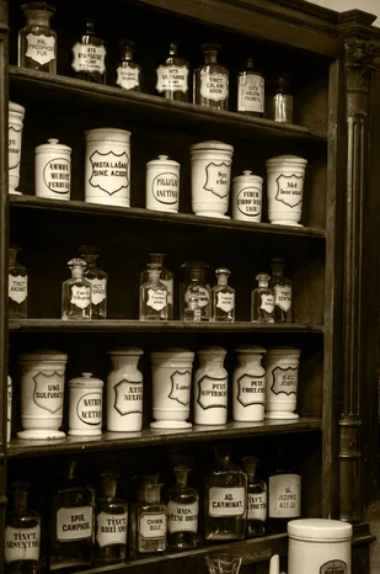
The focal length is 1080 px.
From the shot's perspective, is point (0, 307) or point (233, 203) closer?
point (0, 307)

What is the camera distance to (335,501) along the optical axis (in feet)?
9.87

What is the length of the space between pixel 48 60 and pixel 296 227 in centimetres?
86

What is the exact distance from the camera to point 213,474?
283 centimetres

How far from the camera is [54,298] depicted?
267 cm

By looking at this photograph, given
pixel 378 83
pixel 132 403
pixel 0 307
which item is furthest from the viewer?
pixel 378 83

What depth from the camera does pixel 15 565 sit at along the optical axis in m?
2.37

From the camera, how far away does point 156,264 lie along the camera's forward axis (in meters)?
2.69

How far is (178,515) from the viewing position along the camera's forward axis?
108 inches

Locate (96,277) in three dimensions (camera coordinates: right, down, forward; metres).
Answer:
(-0.22, -0.02, 2.57)

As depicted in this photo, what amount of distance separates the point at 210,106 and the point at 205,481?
0.97 m

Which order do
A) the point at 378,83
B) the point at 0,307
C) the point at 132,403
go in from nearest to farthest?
the point at 0,307, the point at 132,403, the point at 378,83

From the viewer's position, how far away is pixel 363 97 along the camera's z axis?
303 cm

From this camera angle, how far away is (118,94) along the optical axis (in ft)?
8.15

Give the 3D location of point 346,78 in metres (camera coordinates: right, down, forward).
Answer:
(0.43, -0.58, 3.03)

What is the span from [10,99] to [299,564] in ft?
4.53

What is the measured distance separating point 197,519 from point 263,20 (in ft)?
4.27

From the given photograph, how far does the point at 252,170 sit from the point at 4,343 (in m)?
1.16

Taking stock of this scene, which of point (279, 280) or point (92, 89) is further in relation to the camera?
point (279, 280)

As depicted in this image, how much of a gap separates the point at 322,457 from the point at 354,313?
0.41 metres

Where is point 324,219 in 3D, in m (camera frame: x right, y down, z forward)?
(0.38, -0.19, 3.04)

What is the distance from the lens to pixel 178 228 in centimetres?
285
